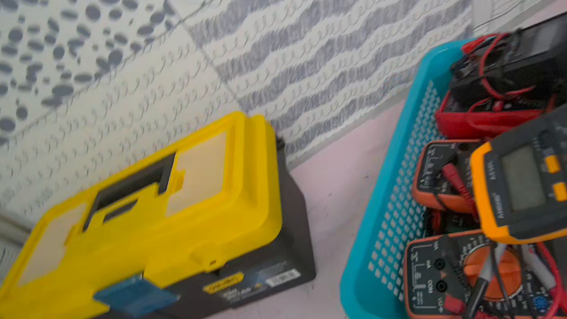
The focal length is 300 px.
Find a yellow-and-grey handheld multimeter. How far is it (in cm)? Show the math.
Pixel: (527, 186)
Edge pixels: (514, 128), (563, 235)
Size in the image = sqrt((563 - 514)^2 + (235 - 128)^2) = 118 px
Real size: about 6.7 cm
Distance = focal length * real size / size in the image = 300 * 6.7 / 118 = 17.0 cm
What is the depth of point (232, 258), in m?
0.304
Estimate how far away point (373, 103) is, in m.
0.576
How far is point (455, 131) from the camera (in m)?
0.351
